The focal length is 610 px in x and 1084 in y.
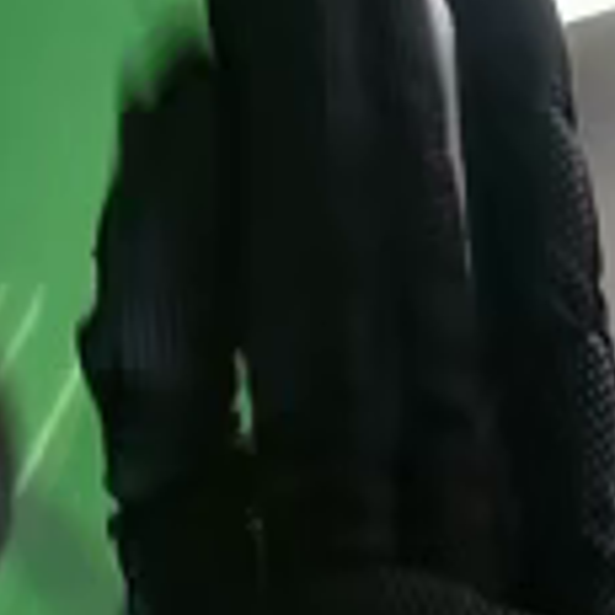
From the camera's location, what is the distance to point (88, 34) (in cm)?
124.6

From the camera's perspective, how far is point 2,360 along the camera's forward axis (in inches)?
48.02

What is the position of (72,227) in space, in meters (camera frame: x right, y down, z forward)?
(-0.461, -0.091, 1.266)

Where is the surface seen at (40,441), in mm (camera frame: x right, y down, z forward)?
(-519, 147, 1266)

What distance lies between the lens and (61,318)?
1.274m

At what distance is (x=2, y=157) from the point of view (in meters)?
1.184

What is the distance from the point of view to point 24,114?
3.931ft

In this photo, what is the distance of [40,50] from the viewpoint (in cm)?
120.6

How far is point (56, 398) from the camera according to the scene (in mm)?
1284

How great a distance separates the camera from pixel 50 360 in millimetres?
1272

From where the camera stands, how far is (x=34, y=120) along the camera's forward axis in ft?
3.967
